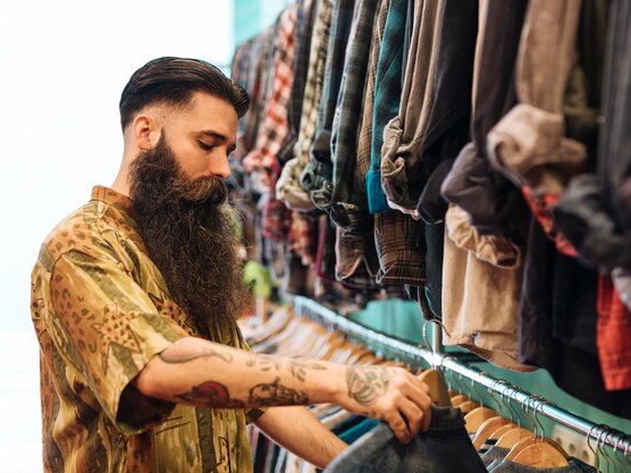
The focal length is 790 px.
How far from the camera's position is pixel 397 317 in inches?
145

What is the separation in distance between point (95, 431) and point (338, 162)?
2.46 ft

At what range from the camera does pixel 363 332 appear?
268 centimetres

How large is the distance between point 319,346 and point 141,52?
2.83 meters

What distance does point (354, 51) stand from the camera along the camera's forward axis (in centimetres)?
183

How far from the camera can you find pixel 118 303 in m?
1.29

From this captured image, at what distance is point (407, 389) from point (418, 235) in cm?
47

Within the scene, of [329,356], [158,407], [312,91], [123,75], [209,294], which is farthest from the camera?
[123,75]

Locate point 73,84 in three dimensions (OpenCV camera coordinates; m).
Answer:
(-1.55, -0.97, 5.07)

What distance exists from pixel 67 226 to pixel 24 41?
4027 mm

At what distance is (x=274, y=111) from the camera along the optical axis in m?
3.00

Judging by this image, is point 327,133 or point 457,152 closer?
point 457,152

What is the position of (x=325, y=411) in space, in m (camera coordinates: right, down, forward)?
(0.03, 0.49, 2.22)

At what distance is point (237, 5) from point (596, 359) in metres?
5.08

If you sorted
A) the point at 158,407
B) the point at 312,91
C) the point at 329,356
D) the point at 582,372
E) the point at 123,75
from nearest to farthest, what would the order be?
the point at 582,372
the point at 158,407
the point at 312,91
the point at 329,356
the point at 123,75

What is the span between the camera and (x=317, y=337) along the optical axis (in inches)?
132

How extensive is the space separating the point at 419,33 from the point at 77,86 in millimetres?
4069

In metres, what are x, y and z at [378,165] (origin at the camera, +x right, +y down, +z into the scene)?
(0.12, -0.14, 1.55)

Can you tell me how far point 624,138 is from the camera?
0.85 metres

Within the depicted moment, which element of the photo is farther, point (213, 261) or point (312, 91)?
point (312, 91)

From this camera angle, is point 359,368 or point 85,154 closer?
point 359,368

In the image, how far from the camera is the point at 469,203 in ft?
3.46

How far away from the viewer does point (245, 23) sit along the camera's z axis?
223 inches
